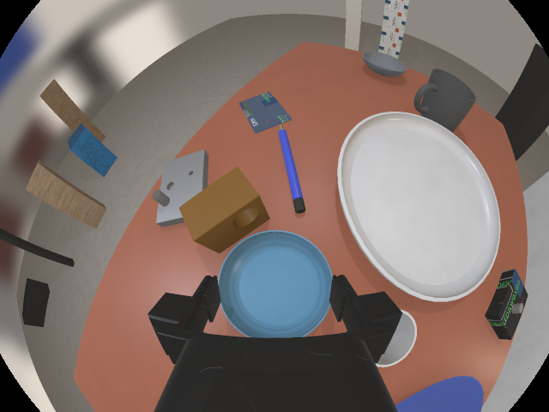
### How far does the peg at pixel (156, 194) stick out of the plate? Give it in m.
0.02

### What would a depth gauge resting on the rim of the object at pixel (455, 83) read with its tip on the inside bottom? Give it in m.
0.07

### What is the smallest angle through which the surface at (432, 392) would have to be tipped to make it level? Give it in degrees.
9

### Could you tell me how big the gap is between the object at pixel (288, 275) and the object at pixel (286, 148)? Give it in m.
0.03

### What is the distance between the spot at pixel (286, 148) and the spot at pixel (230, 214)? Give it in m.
0.11

